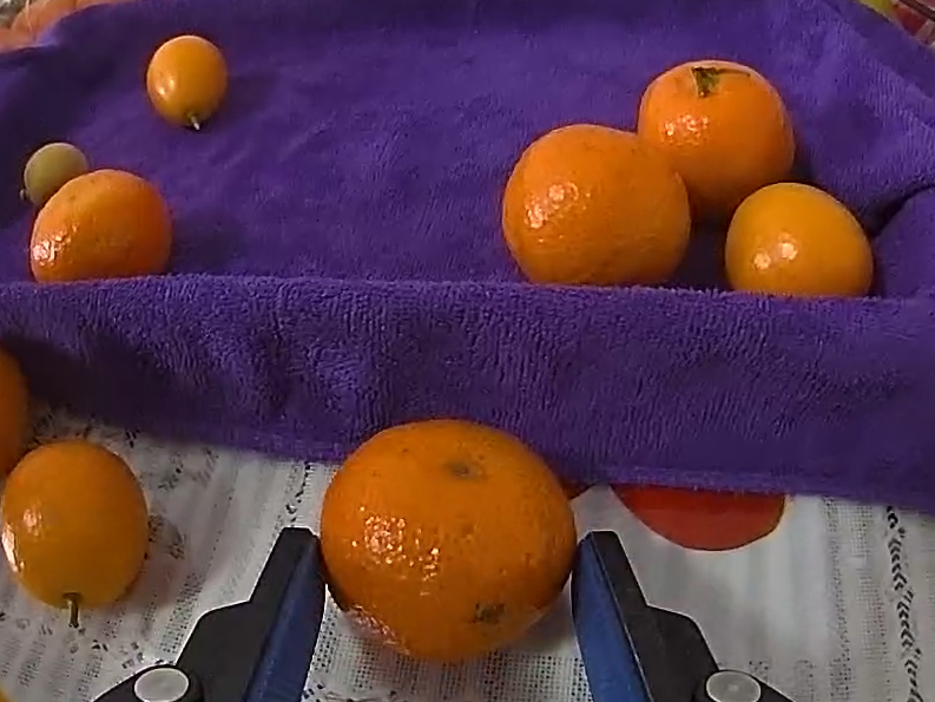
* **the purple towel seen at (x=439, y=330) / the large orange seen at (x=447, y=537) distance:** 43 mm
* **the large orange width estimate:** 40 mm
